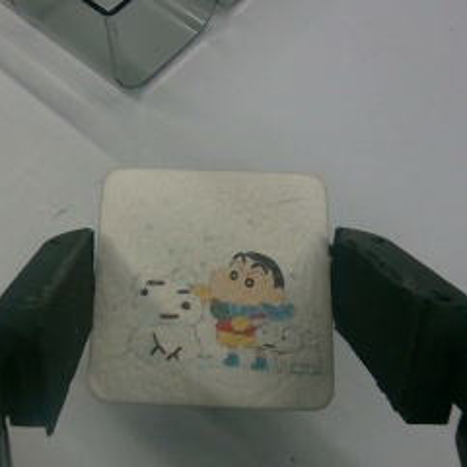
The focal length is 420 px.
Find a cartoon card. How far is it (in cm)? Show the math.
Position in the image: (213, 333)
Opposite edges: (210, 406), (217, 173)
Size in pixels = sqrt((217 - 210)^2 + (406 - 173)^2) = 233 px
Real size ≈ 5.3 cm
Depth = focal length * real size / size in pixels = 420 * 5.3 / 233 = 9.6 cm
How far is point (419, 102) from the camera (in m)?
0.176
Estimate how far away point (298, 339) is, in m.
0.091
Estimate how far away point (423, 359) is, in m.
0.068
